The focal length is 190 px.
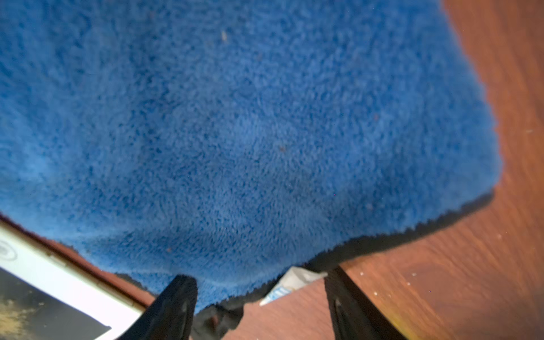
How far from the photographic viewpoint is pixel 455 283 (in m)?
0.091

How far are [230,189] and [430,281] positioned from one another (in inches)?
4.07

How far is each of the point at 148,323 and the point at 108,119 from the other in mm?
62

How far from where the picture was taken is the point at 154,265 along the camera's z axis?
8.4 cm

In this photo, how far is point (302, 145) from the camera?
0.200ft

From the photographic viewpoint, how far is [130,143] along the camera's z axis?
2.43 inches

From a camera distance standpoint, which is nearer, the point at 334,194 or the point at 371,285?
the point at 334,194

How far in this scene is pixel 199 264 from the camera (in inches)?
3.21

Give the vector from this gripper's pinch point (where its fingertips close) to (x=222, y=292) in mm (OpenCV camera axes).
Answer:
(-22, 8, 1)

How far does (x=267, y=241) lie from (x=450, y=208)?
0.221 ft

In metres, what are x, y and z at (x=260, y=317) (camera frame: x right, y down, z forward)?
(-0.003, 0.080, 0.110)

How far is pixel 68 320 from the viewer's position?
4.70 inches

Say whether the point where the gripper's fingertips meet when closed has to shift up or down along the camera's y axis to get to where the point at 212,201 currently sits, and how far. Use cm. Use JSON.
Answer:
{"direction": "up", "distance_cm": 3.9}

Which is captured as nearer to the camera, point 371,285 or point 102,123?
point 102,123

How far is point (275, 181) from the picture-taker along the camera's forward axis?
0.067 meters

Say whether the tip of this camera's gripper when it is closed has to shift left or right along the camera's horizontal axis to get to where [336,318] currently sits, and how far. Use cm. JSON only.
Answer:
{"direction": "right", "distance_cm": 3.1}

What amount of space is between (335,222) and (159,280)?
0.296 ft

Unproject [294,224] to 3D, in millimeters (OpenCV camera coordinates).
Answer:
(11, 20, 74)

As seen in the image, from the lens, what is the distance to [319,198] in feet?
0.226

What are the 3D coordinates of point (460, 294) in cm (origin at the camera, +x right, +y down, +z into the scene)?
(9.7, 5.8, 9.4)

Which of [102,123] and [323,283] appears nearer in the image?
[102,123]

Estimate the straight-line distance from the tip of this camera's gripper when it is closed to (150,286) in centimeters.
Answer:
6.1

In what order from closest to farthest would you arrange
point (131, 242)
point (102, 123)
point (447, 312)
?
point (102, 123)
point (131, 242)
point (447, 312)

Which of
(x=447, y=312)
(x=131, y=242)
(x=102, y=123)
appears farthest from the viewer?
(x=447, y=312)

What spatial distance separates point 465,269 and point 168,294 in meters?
0.129

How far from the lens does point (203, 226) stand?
75mm

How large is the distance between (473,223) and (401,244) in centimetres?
2.9
